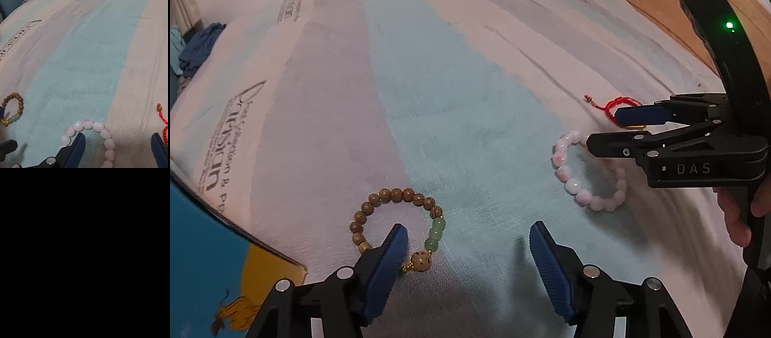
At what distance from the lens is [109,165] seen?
113mm

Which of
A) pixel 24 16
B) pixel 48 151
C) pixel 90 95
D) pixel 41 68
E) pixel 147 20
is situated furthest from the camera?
pixel 24 16

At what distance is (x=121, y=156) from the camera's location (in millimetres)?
116

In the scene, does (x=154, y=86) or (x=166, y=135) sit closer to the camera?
(x=166, y=135)

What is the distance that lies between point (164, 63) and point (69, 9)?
1.194 ft

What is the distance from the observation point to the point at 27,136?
6.44 inches

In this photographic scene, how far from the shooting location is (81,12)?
35.9cm

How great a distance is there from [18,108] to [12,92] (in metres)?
0.048

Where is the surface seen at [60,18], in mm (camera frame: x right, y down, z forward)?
(-85, -203, 367)

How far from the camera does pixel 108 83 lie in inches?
7.04

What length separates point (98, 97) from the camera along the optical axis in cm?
16.9

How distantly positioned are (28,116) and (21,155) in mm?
58

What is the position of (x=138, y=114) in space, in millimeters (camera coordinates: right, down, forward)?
(63, 36, 139)

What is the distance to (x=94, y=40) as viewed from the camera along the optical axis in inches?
9.93

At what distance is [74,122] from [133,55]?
0.141 m

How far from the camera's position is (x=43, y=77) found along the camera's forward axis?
0.222 meters

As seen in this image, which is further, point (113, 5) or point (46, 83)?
point (113, 5)

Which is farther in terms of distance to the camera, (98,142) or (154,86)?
(154,86)

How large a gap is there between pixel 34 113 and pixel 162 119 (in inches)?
6.93

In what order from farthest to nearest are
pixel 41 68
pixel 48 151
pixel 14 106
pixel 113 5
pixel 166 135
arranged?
pixel 113 5 → pixel 41 68 → pixel 14 106 → pixel 48 151 → pixel 166 135

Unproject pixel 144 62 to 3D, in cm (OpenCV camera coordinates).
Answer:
(9.3, -3.7, 18.8)

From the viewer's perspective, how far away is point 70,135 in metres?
0.142

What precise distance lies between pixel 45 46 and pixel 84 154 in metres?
0.241
